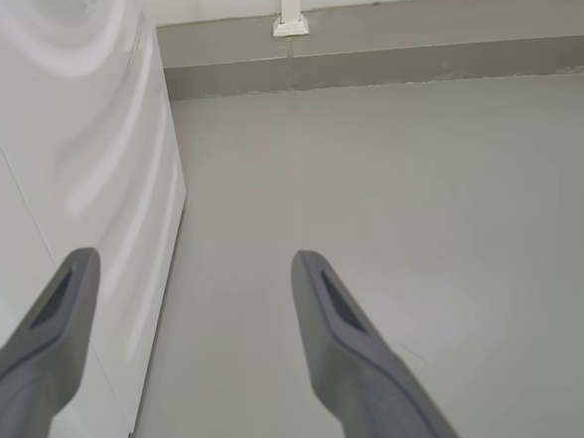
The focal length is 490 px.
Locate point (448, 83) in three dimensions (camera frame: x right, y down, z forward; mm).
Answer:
(257, -227, 874)

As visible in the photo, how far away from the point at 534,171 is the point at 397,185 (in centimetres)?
17.4

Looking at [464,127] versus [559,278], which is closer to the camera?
[559,278]

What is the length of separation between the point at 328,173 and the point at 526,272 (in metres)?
0.265

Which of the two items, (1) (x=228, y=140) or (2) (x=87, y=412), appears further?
(1) (x=228, y=140)

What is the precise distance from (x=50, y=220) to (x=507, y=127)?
2.273 ft

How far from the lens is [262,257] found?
0.605m

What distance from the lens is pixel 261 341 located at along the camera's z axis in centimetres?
52.1

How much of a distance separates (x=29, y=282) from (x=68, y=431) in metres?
0.149

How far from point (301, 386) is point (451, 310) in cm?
17.8

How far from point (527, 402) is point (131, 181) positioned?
39.7 centimetres

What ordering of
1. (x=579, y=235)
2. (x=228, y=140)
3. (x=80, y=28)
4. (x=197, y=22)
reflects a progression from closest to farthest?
(x=80, y=28) < (x=579, y=235) < (x=228, y=140) < (x=197, y=22)

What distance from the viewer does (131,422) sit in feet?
1.431

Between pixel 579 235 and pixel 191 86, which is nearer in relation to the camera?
pixel 579 235

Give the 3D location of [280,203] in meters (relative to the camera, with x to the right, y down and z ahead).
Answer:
(-0.016, -0.020, 0.677)

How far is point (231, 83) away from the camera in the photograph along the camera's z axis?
0.865 metres

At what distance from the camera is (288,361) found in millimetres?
505

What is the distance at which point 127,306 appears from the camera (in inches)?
16.75

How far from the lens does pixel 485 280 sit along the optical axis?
0.577 meters

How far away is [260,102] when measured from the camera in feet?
2.817

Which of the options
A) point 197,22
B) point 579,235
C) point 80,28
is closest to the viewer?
point 80,28

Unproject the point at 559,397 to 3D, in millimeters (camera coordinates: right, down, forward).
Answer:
(224, 152, 479)

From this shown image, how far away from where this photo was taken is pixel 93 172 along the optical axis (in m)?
0.348
